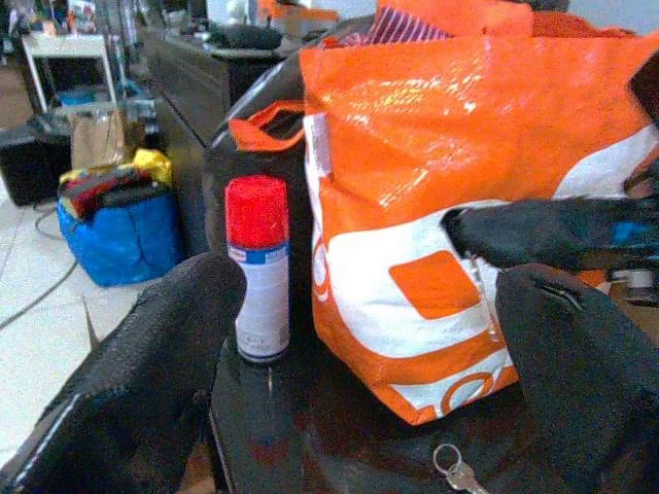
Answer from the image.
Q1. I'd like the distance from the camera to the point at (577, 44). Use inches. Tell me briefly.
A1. Looking through the camera, the point at (577, 44) is about 10.8 in away.

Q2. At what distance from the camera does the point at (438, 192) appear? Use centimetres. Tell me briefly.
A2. The point at (438, 192) has a depth from the camera of 29.5 cm.

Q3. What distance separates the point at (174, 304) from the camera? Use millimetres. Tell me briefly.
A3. The camera is separated from the point at (174, 304) by 73 mm.

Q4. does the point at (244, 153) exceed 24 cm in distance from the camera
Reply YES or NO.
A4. YES

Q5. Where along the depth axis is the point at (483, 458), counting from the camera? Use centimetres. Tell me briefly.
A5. The point at (483, 458) sits 36.6 cm from the camera.

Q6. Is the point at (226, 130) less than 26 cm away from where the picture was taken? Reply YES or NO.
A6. NO

